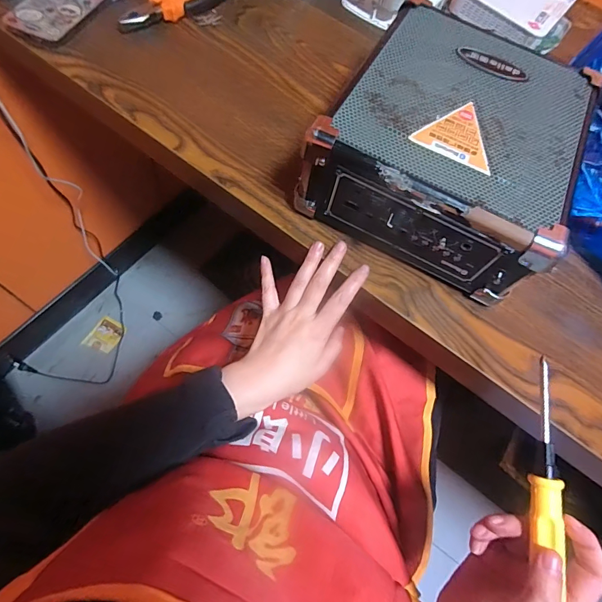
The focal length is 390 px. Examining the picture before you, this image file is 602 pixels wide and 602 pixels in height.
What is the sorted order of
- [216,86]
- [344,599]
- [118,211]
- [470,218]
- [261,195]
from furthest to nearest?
[118,211], [216,86], [261,195], [470,218], [344,599]

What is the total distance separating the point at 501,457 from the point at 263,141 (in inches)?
37.91

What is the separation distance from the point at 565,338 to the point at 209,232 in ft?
3.087

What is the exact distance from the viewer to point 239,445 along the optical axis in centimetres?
33.6

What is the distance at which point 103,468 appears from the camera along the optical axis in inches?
11.89

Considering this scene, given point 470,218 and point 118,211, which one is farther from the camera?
point 118,211

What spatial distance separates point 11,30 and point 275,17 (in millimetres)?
301

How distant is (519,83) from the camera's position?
35.2cm

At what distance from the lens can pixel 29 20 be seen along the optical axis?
16.05 inches

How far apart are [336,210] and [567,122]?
218 millimetres

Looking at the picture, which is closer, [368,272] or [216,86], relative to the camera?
[368,272]

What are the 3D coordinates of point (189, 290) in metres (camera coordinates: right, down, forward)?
(-0.321, -0.032, 1.109)

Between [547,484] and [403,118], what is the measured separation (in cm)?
28.8

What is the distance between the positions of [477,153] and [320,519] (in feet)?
0.985

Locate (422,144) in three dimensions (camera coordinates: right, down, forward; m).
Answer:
(0.097, -0.126, 0.307)

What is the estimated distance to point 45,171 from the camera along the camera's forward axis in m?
0.698

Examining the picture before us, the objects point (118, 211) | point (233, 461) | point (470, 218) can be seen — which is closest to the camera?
point (470, 218)

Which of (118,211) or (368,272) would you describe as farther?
(118,211)

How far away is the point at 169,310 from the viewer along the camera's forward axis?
1082 millimetres

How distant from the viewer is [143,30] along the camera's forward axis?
1.453ft

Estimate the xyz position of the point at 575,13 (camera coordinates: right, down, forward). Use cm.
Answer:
(42.8, -44.9, 58.9)

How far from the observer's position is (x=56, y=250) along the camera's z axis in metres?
0.897

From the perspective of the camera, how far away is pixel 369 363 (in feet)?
1.423
